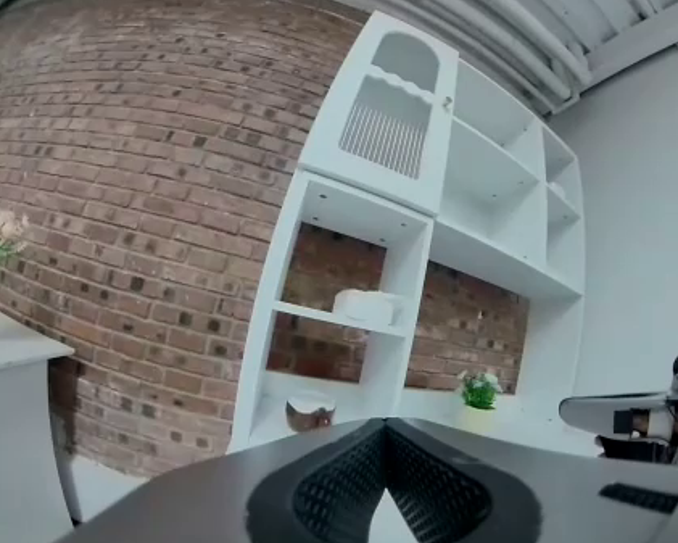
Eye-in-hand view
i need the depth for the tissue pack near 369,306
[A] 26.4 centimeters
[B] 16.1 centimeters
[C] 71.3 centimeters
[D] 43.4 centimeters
D
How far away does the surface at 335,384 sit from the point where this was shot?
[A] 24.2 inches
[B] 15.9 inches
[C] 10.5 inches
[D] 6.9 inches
A
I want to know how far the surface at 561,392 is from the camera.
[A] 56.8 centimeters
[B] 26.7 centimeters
A
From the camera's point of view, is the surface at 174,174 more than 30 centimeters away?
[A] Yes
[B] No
A
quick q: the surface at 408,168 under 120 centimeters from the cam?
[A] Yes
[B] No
A
